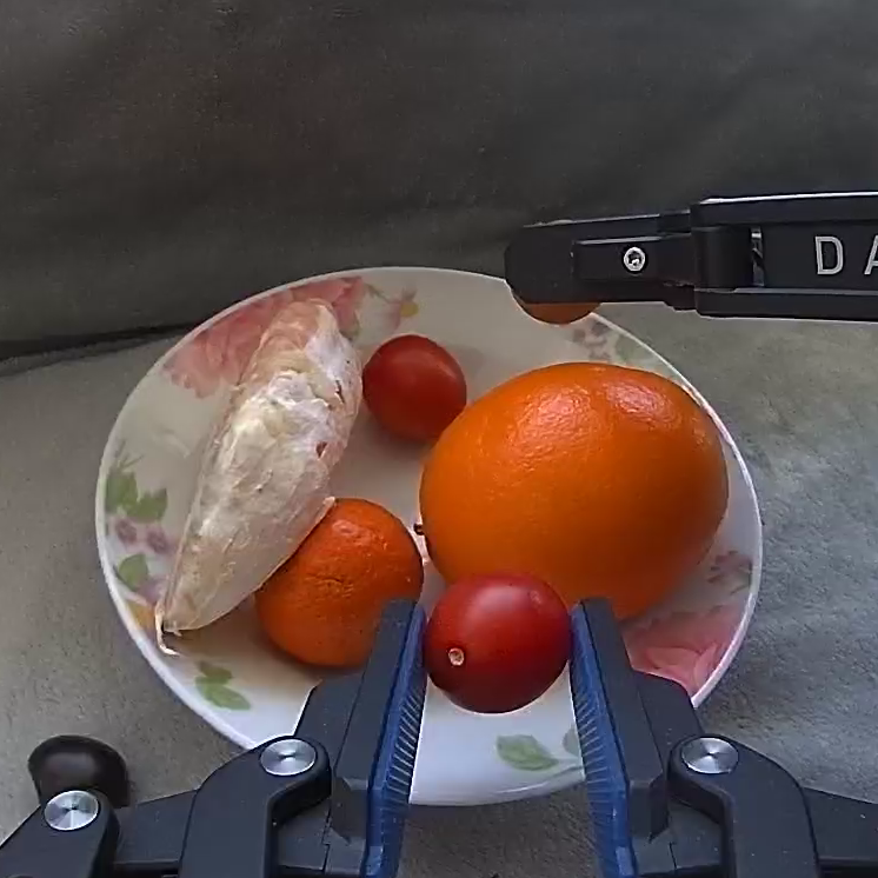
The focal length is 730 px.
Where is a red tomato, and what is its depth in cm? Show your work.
Position in the image: (413, 387)
Edges: (378, 425), (445, 349)
Size in pixels = √((445 − 378)² + (425 − 349)²) = 101 px
True size ≈ 3.1 cm
Distance = focal length × true size / size in pixels = 730 × 3.1 / 101 = 22.4 cm
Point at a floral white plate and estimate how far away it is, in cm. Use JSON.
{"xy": [137, 464], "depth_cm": 17.6}
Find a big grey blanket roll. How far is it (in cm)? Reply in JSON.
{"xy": [231, 64], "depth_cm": 19.0}
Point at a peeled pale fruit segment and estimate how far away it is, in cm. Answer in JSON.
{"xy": [266, 476], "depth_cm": 14.1}
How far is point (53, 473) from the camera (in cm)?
20.2
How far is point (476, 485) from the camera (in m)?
0.161
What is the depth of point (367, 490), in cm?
21.5
